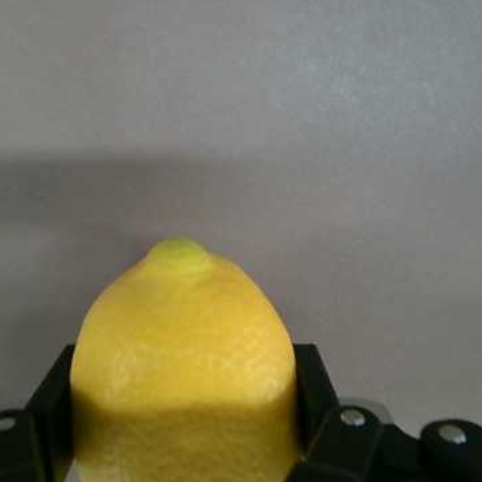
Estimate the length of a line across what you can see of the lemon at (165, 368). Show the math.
Physical size ≈ 5.7 cm
Edge pixels: (72, 368), (294, 368)
Size in pixels = 294 - 72 = 222 px
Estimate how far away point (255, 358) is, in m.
0.13
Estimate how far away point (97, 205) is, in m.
0.22
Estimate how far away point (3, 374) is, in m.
0.23
